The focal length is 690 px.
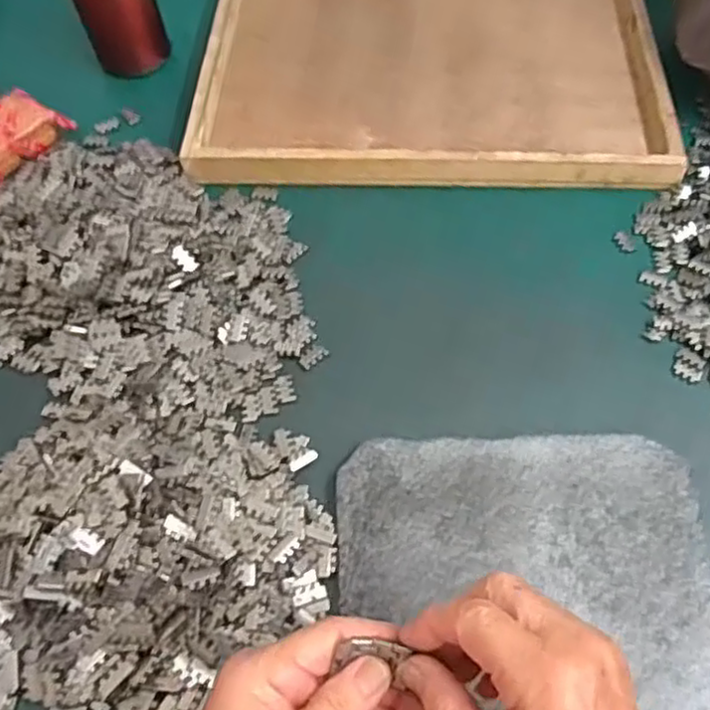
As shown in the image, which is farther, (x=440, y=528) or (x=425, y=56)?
(x=425, y=56)

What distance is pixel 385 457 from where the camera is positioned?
438 mm

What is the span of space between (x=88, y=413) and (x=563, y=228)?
14.43 inches

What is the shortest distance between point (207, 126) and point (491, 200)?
0.243 m

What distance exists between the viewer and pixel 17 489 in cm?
42.4

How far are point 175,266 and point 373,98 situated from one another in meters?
0.237

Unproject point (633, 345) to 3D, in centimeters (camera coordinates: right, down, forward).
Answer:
(19.9, -0.7, 47.6)

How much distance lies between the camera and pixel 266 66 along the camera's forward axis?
0.632m

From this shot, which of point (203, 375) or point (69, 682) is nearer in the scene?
point (69, 682)

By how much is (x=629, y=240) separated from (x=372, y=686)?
1.261 ft

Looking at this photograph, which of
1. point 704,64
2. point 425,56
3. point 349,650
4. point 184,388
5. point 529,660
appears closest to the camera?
point 529,660

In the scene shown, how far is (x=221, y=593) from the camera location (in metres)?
0.390

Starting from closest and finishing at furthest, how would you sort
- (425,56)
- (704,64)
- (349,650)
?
1. (349,650)
2. (704,64)
3. (425,56)

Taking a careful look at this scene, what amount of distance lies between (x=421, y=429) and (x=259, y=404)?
0.356ft

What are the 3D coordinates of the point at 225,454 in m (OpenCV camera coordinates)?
(-0.080, 0.063, 0.447)

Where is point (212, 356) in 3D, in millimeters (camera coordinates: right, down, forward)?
(-95, 1, 485)

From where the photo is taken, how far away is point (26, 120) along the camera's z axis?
1.964 ft

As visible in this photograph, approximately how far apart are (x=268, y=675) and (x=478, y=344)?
0.266 metres

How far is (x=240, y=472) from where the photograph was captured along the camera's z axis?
43.6 cm

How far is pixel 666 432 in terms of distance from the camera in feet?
1.459

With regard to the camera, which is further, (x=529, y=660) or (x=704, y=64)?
(x=704, y=64)

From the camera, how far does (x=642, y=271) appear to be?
0.509m

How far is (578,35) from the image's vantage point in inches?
26.09
